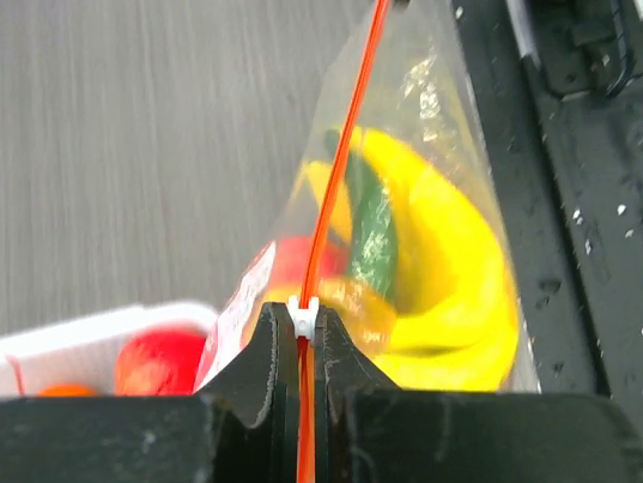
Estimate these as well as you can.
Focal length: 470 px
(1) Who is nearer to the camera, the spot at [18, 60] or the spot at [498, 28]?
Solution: the spot at [498, 28]
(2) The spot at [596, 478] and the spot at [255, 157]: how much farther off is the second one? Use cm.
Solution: approximately 38.6cm
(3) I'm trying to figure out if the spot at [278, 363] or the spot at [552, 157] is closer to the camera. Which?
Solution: the spot at [278, 363]
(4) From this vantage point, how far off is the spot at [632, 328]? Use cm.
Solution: approximately 31.6cm
